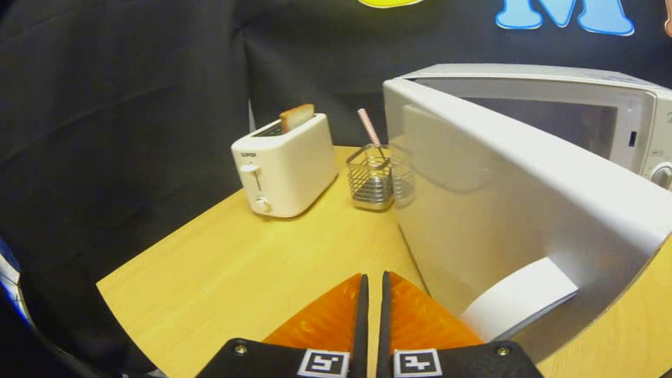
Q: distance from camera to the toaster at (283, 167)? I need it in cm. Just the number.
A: 47.2
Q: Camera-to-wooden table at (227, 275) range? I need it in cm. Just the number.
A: 40.2
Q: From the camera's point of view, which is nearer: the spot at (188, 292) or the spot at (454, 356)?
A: spot at (454, 356)
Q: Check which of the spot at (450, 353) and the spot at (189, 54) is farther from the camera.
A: spot at (189, 54)
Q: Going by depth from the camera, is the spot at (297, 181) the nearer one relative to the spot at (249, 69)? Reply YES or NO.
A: YES
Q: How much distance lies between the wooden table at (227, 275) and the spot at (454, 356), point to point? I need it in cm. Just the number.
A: 40.5
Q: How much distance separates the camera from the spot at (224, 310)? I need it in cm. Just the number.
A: 33.3
